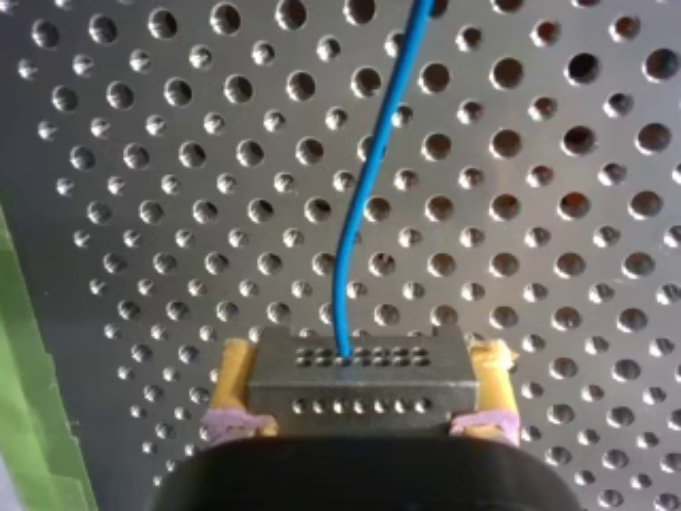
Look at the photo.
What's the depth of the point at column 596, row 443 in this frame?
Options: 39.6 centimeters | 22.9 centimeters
22.9 centimeters
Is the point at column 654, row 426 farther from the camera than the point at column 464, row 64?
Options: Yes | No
Yes
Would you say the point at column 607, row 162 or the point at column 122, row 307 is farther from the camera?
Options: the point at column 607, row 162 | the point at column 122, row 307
the point at column 122, row 307
